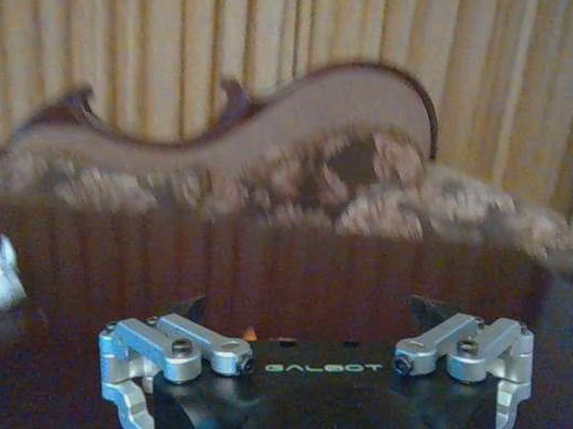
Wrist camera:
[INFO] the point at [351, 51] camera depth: 205.2 cm
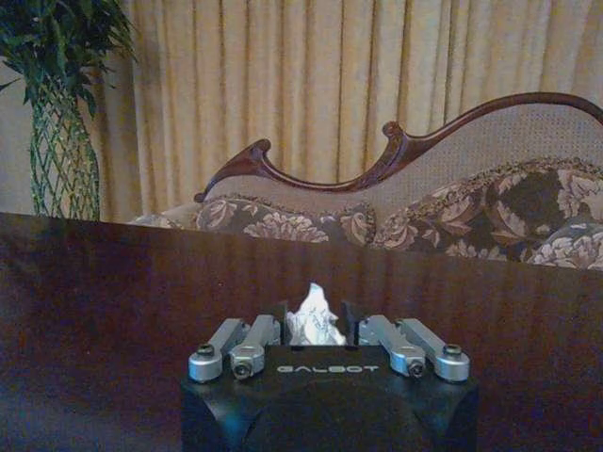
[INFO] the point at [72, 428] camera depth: 15.9 cm
